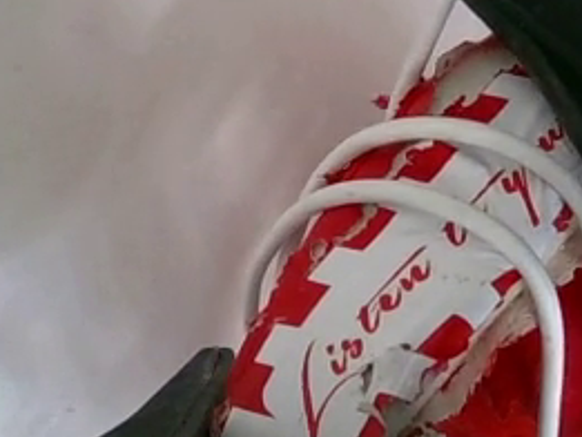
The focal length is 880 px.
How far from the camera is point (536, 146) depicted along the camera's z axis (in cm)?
11.8

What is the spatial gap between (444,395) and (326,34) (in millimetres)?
111

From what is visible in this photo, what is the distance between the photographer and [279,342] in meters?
0.11

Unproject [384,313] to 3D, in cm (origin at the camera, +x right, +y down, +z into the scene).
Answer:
(1.2, 1.2, 10.9)

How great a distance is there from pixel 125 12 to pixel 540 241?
9.6 centimetres

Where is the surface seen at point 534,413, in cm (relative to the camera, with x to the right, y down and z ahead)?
(3.6, 2.9, 12.8)

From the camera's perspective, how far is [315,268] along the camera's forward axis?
11.4 cm

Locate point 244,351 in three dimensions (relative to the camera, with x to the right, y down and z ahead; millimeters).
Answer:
(-6, 18, 116)

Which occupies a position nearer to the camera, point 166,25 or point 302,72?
point 166,25

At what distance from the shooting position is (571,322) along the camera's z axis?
122mm

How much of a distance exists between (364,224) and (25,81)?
0.260 ft

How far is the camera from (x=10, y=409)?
0.583ft

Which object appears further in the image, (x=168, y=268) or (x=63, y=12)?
(x=168, y=268)

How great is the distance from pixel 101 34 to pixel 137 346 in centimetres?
6.7

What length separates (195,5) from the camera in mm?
180

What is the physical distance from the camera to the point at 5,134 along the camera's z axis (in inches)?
6.42

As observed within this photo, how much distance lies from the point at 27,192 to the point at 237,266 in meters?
0.05

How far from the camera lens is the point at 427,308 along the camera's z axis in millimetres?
108

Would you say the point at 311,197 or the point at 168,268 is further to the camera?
the point at 168,268

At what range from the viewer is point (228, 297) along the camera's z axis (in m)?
0.20

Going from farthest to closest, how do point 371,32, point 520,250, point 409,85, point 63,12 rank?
point 371,32, point 63,12, point 409,85, point 520,250

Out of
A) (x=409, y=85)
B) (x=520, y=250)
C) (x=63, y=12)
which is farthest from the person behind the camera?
(x=63, y=12)

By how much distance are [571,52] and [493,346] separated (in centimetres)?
3.9
